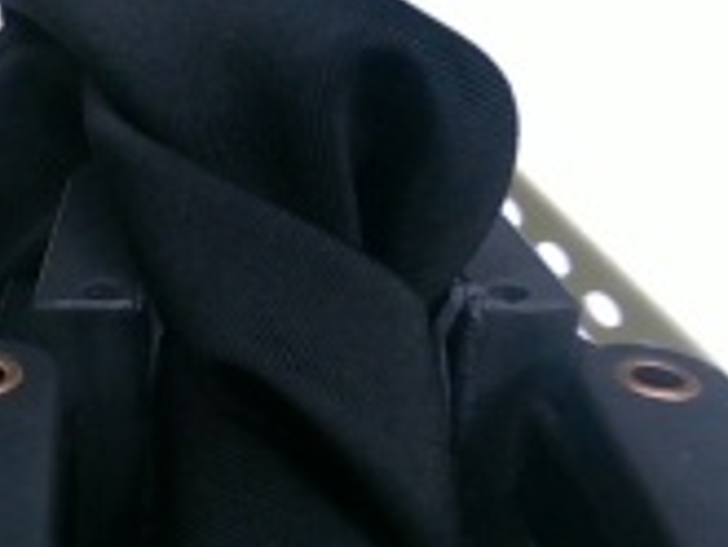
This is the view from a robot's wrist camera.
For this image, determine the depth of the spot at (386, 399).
81 millimetres.
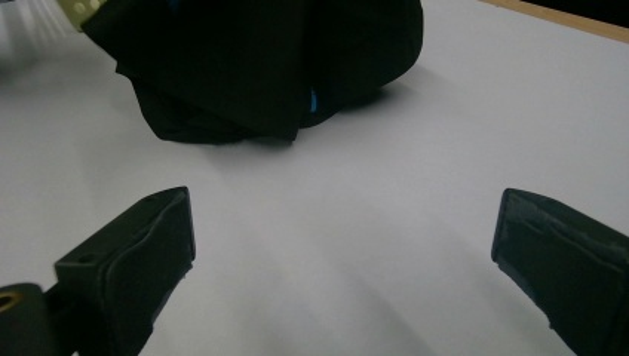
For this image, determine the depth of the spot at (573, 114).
219 millimetres.
